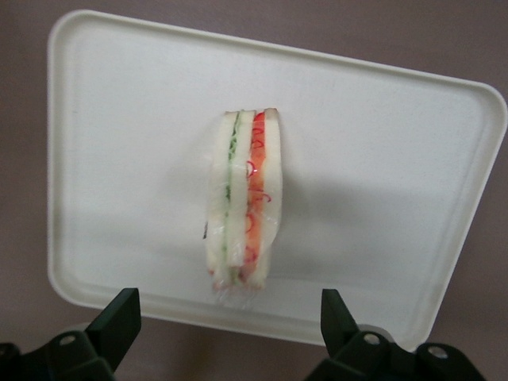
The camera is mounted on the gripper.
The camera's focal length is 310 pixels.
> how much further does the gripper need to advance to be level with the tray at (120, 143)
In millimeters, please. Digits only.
124
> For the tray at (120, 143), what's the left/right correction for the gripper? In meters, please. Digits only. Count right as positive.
-0.108
